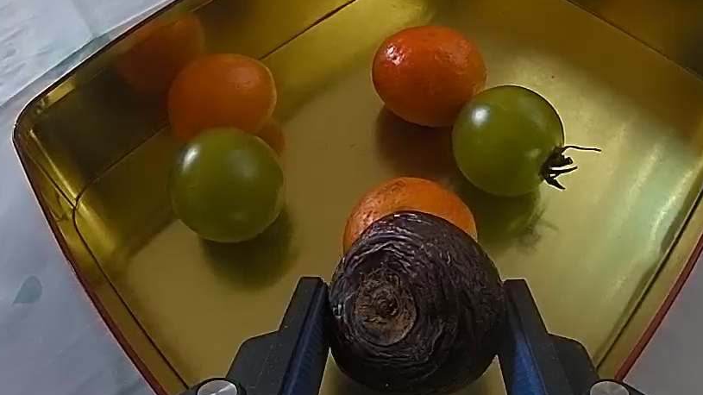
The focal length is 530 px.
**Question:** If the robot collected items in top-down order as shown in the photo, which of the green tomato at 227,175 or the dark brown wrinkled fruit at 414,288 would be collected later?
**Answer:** the dark brown wrinkled fruit

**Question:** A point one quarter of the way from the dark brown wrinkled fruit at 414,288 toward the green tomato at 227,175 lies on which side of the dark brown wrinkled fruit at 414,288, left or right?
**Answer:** left

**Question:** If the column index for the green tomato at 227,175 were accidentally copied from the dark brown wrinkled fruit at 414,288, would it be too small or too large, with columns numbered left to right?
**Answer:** too large

